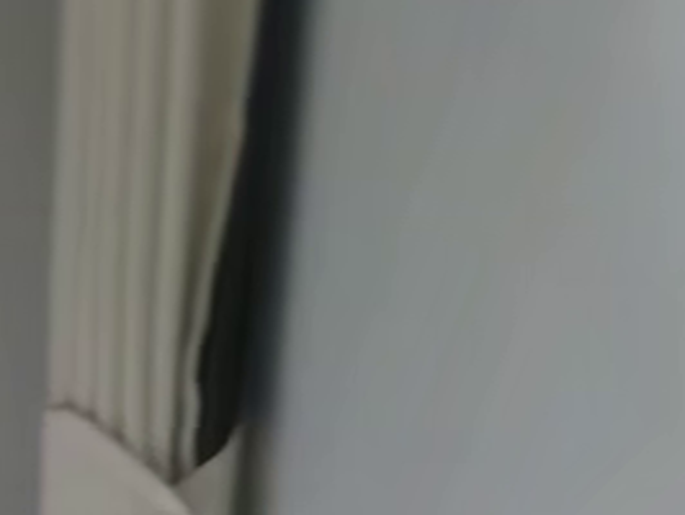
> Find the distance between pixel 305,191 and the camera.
About 1196 mm.
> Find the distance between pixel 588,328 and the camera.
About 762 mm.
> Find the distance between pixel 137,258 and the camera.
About 1322 mm.
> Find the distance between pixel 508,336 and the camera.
About 847 mm.
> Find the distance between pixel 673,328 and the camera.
About 689 mm.
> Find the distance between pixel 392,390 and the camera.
About 1003 mm.
